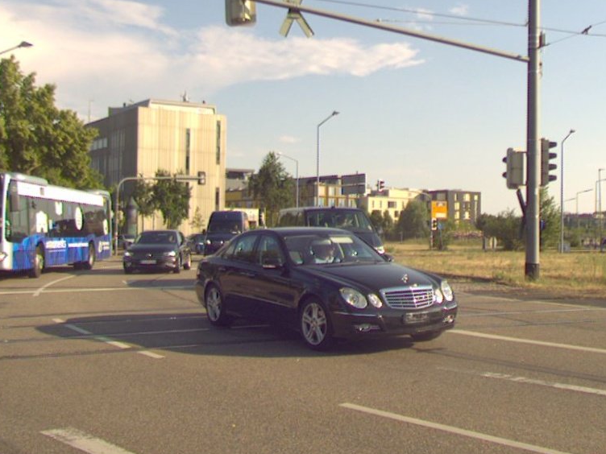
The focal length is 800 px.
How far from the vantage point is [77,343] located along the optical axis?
10699 mm

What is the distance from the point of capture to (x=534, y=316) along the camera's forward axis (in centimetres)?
1334

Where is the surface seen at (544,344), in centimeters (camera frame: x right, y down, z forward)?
(308, 145, 1022)

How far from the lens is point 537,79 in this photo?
764 inches

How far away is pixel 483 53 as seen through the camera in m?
18.8

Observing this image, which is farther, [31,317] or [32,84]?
[32,84]

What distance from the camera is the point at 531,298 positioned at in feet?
56.2

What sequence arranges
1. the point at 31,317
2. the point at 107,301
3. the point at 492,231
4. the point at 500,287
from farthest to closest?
the point at 492,231 → the point at 500,287 → the point at 107,301 → the point at 31,317

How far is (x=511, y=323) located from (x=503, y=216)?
67525 mm

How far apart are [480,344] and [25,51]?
33.2 meters

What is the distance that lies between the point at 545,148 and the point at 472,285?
146 inches

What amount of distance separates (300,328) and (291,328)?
0.12 meters

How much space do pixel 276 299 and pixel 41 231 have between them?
16.8 m

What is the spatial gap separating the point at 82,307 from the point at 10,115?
1142 inches

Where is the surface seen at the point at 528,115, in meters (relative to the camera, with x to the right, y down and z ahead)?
(5.47, -2.64, 19.38)

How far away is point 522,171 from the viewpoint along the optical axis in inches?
770

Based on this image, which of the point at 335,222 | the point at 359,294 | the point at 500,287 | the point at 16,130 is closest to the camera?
the point at 359,294

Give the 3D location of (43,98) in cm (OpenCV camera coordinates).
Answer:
(-1364, -661, 4243)

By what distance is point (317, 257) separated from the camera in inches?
480

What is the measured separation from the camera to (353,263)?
11.4 m

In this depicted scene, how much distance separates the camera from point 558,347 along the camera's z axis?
9989 mm

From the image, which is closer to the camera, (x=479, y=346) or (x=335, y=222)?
(x=479, y=346)

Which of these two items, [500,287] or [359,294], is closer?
[359,294]
